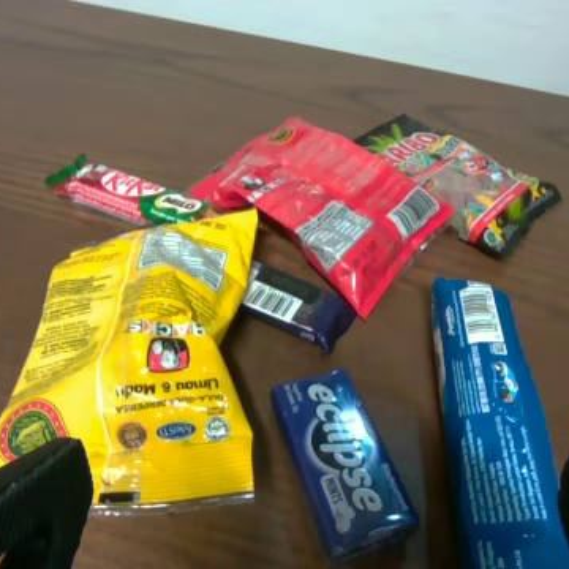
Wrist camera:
quick one: does the small blue packet near (361, 506) move right or left to get to the yellow bag near (122, 386)?
Answer: left
Of the red packet near (357, 214) and the small dark wrapper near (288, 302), which one is farther from the gripper's fingertips?
Answer: the red packet
If someone slid the red packet near (357, 214) over to the small blue packet near (361, 506), would it travel up or down in the frame?
Answer: down
Does a forward move of 0.04 m leave the gripper's fingertips short of the yellow bag near (122, 386)?
Answer: yes
Is the yellow bag near (122, 386) located up or down from the red packet near (357, 214), as seen in the picture?
Answer: down
